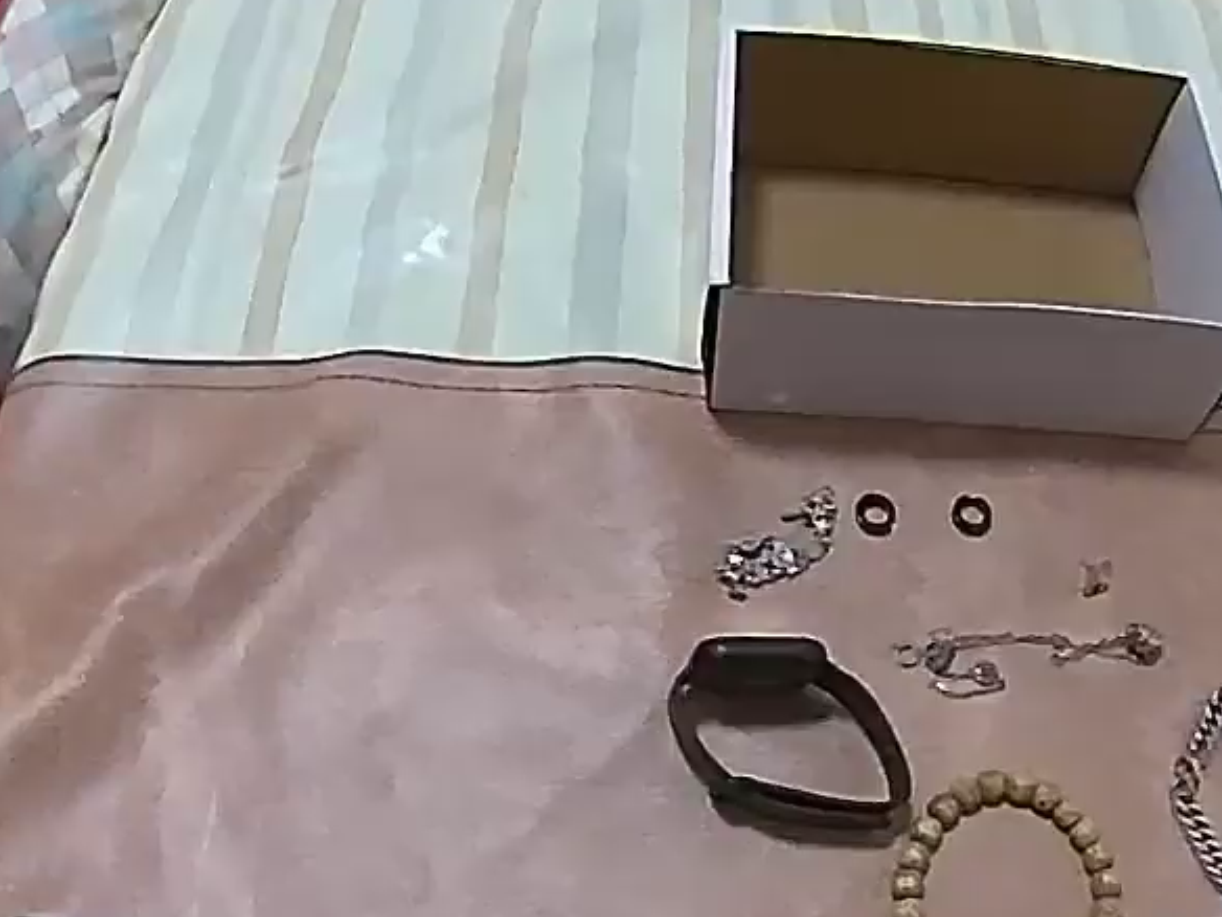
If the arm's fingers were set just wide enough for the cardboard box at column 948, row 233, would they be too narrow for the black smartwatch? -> no
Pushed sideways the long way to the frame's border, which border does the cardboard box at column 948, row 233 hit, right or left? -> left
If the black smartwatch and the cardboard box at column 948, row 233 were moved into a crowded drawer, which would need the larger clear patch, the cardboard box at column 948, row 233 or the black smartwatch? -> the cardboard box
